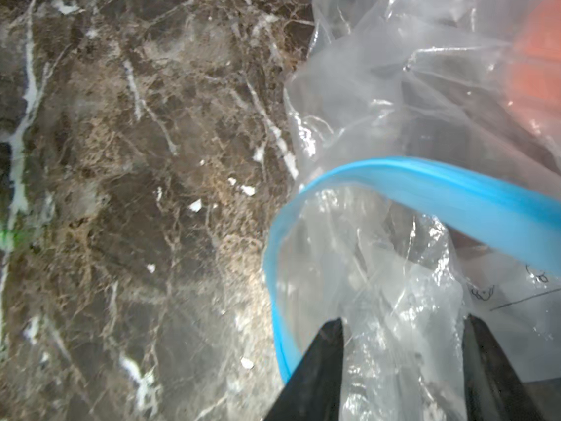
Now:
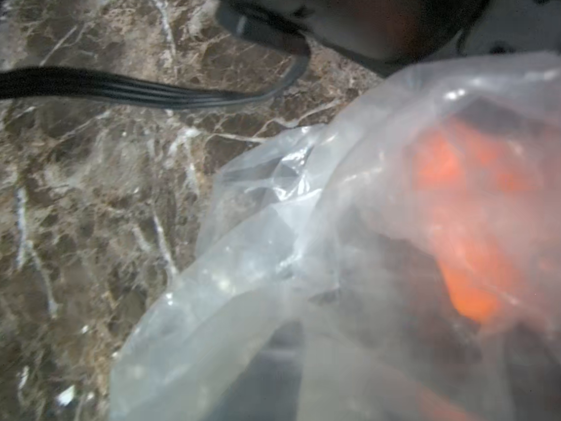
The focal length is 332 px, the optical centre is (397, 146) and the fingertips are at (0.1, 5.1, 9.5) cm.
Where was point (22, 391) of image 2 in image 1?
[160, 202]
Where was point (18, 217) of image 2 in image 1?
[128, 82]
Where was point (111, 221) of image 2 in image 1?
[210, 86]
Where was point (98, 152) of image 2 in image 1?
[189, 33]
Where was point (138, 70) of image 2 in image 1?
out of view
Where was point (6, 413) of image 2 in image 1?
[150, 216]
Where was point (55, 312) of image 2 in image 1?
[175, 151]
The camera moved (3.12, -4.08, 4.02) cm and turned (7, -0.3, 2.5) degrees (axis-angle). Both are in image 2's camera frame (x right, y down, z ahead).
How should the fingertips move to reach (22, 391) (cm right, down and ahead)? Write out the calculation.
Match in image 1: (160, 202)
Lens distortion: small
Without the rotation = (160, 202) rotated by (-7, 0.3, -2.5) degrees = (159, 255)
Parallax in x = 159 - 22 = 137 px
Pixels from centre = 159 - 397 = -238 px
Depth = (focal length * move right - pixels from centre * move ahead) / parallax = (332 * 3.12 - (-238) * 4.02) / 137 = (1035.84 - (-956.76)) / 137 = 1992.6 / 137 = 14.5 cm
Right of the camera ≈ -16.5 cm
Down from the camera ≈ 9.9 cm
From the fingertips = (right, down, depth) - fingertips = (-16.5, 9.9, 14.5) - (0.1, 5.1, 9.5) = (-16.6, 4.8, 5.0) cm
Between the fingers? no
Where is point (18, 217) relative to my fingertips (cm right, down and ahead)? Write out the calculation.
Match in image 1: (128, 82)
Lens distortion: small
Without the rotation = (128, 82) rotated by (-7, 0.3, -2.5) degrees = (133, 135)
Parallax in x = 133 - 18 = 115 px
Pixels from centre = 133 - 397 = -264 px
Depth = (focal length * move right - pixels from centre * move ahead) / parallax = (332 * 3.12 - (-264) * 4.02) / 115 = (1035.84 - (-1061.28)) / 115 = 2097.12 / 115 = 18.2 cm
Right of the camera ≈ -20.9 cm
Down from the camera ≈ 3.6 cm
From the fingertips = (right, down, depth) - fingertips = (-20.9, 3.6, 18.2) - (0.1, 5.1, 9.5) = (-21.0, -1.5, 8.7) cm
Between the fingers? no
